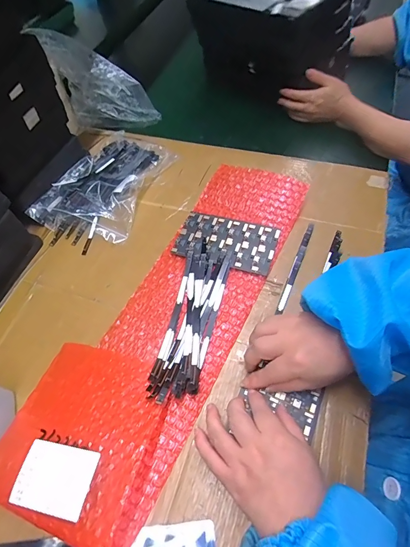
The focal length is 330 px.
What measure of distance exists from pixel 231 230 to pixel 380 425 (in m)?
0.294

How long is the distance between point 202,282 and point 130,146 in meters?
0.305

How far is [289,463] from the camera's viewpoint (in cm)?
26.2

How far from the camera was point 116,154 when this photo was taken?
55.3cm

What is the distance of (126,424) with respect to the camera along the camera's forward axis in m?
0.312

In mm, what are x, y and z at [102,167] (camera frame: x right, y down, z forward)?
(-170, -174, 541)

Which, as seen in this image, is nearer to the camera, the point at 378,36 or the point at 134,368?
the point at 134,368

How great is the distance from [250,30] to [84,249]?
1.520ft

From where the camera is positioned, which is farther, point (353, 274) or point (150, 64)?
point (150, 64)

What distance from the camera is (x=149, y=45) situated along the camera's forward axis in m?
1.447

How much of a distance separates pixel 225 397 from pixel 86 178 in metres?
0.392

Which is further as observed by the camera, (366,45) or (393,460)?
(366,45)

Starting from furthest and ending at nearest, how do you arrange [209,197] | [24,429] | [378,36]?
[378,36] > [209,197] > [24,429]

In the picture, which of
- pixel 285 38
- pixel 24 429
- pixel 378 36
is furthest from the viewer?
pixel 378 36

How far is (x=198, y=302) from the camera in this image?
1.315ft

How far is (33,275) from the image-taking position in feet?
1.491

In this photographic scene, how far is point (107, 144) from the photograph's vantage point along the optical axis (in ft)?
1.880

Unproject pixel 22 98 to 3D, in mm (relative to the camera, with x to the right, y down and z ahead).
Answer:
(-238, -229, 429)

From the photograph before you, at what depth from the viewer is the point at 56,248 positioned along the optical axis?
0.479 m

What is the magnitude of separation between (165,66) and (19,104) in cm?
130.4

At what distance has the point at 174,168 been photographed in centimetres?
54.9

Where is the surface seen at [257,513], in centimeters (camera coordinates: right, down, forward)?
(4.1, 19.0, 26.0)

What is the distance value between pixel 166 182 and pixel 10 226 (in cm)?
23.7
